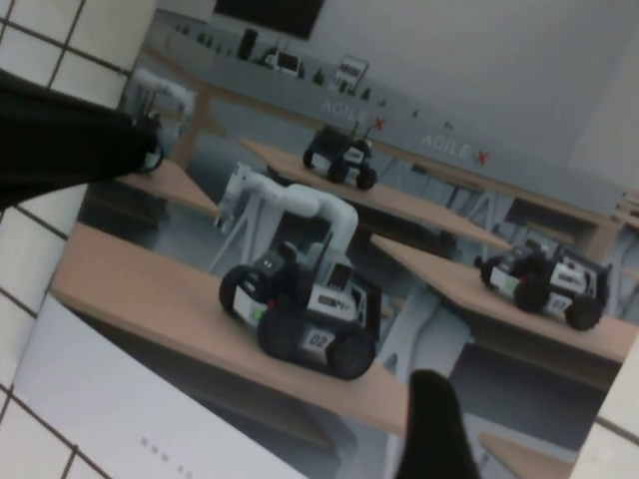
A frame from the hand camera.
I'd like the distance from the camera to point (273, 181). about 0.220 m
I'd like the distance from the camera to point (524, 389). about 0.188 m
I'd like the distance from the camera to point (75, 246). about 0.263 m
